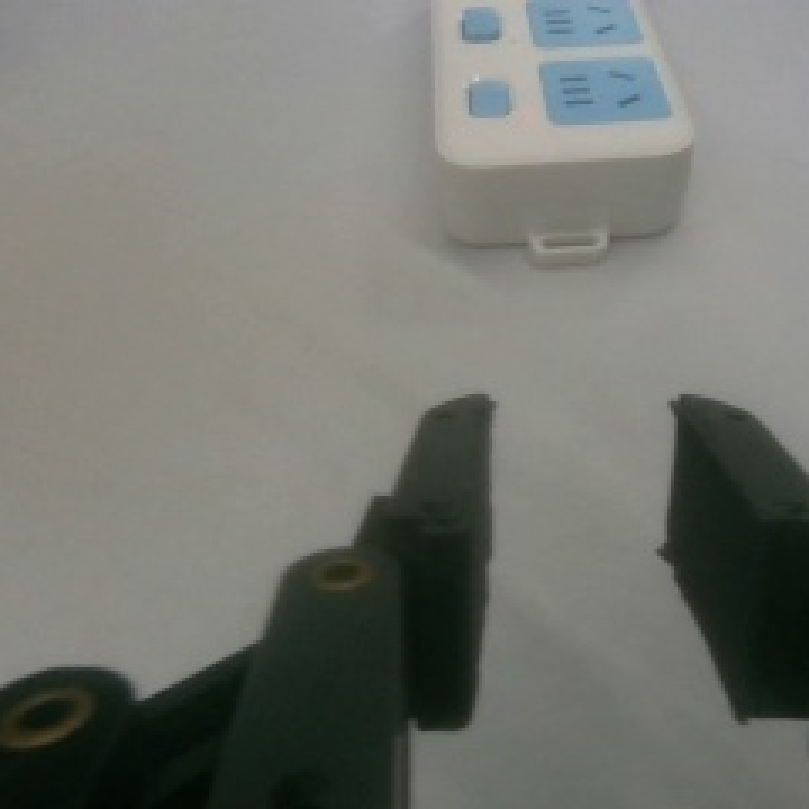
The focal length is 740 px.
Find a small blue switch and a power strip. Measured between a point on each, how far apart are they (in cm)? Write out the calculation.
Small blue switch: at (487, 92), depth ≈ 21.0 cm
Power strip: at (561, 109), depth ≈ 20.5 cm
Difference in the image plane ≈ 2.2 cm
Depth difference = 21.0 - 20.5 = 0.5 cm
Distance = sqrt(difference in the image plane^2 + depth difference^2) = sqrt(2.2^2 + 0.5^2) = 2.3 cm
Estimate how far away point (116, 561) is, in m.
0.154
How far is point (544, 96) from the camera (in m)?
0.209
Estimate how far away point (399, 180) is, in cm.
23.3
